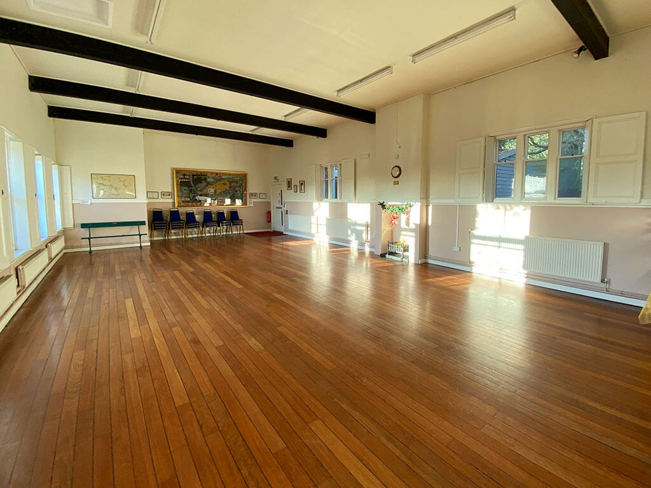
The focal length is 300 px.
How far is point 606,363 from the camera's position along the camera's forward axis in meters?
2.56

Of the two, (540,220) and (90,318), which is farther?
(540,220)

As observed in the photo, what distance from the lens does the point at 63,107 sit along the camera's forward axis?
23.3 feet

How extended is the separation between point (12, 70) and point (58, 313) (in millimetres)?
3546

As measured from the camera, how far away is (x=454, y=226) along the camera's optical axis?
596 centimetres

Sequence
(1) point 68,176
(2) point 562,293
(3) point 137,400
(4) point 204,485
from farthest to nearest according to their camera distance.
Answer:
(1) point 68,176 → (2) point 562,293 → (3) point 137,400 → (4) point 204,485

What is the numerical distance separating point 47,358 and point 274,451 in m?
2.40

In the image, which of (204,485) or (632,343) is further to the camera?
(632,343)

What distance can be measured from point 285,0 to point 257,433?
4055mm

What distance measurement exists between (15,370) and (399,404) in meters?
3.07

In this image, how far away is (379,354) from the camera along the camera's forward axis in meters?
2.71

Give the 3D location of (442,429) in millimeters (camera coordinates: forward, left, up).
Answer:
(1832, -703, -1121)

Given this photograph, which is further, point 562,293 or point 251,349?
point 562,293

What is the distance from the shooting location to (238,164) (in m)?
11.6

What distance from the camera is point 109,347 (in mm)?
2881

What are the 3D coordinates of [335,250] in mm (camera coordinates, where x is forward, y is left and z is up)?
(8117, -280, -178)

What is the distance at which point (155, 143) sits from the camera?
991 centimetres

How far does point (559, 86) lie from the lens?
4.41m

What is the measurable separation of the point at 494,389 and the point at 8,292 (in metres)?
5.08

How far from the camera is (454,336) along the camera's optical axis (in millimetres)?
3061

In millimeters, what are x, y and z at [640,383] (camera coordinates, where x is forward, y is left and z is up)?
(2287, -2370, -1050)

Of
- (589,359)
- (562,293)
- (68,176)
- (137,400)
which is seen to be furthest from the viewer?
(68,176)

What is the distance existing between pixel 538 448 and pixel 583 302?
3318mm
